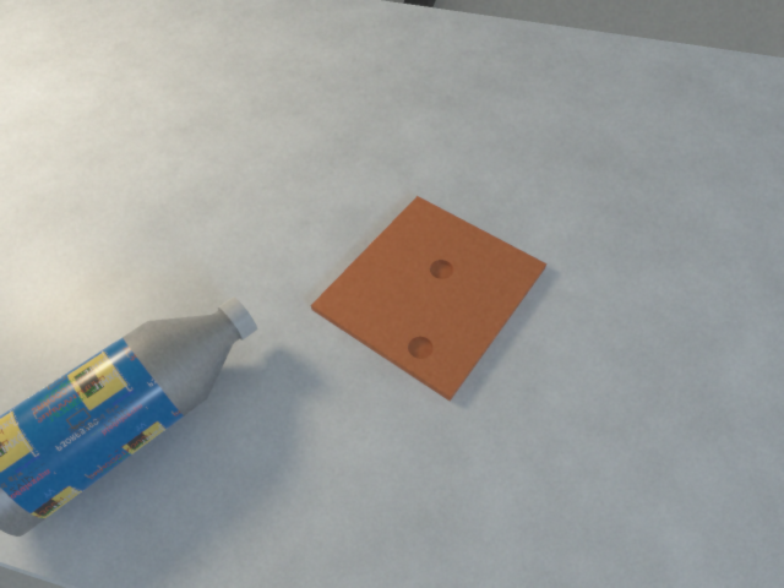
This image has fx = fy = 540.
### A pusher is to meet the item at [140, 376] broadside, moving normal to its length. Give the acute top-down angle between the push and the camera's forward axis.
~43°.

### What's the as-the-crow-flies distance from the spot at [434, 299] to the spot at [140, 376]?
~22.1 centimeters.

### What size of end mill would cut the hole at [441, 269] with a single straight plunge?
~2.0 centimeters.

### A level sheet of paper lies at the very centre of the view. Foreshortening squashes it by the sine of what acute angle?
~56°.

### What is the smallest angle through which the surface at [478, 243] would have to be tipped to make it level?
~0°.

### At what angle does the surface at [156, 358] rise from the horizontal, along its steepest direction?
~19°.

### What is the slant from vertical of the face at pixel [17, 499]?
~33°.

